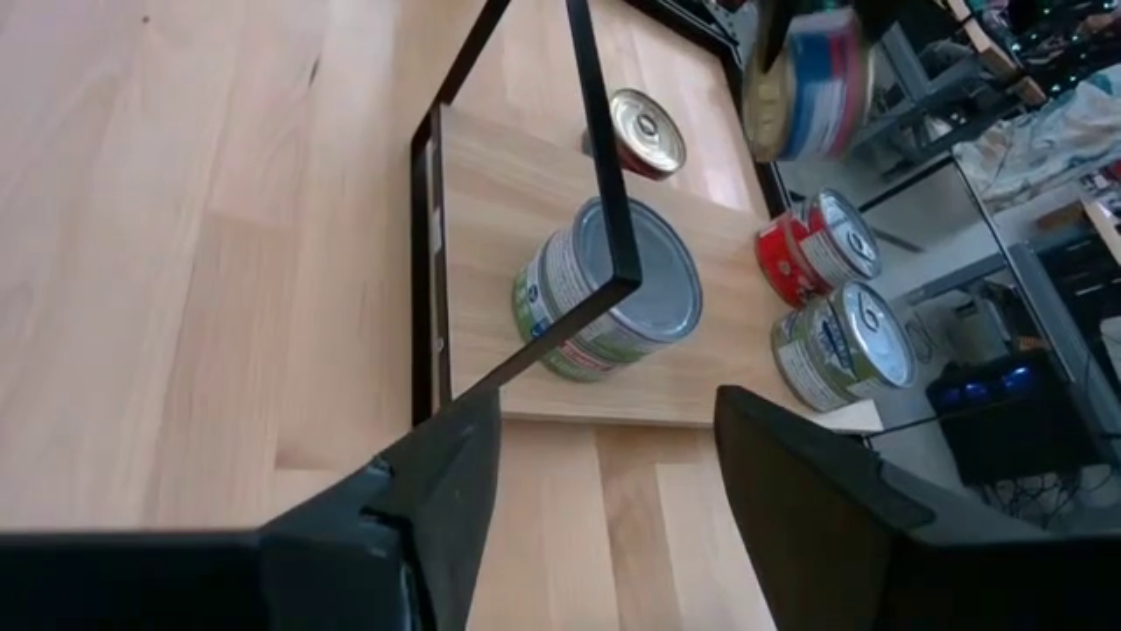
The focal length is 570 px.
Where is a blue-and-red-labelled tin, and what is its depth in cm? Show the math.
Position in the image: (808, 99)
Edges: (745, 85), (871, 85)
Apparent size = 871 - 745 = 126 px
Real size ≈ 6.8 cm
Distance = focal length * real size / apparent size = 570 * 6.8 / 126 = 30.8 cm
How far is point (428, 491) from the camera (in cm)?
6.5
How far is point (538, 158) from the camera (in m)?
0.384
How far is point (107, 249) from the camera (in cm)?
25.6
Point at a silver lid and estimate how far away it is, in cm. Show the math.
Position in the image: (878, 332)
Edges: (849, 285), (908, 384)
Apparent size = sqrt((908 - 849)^2 + (384 - 285)^2) = 115 px
Real size ≈ 8.2 cm
Distance = focal length * real size / apparent size = 570 * 8.2 / 115 = 40.6 cm
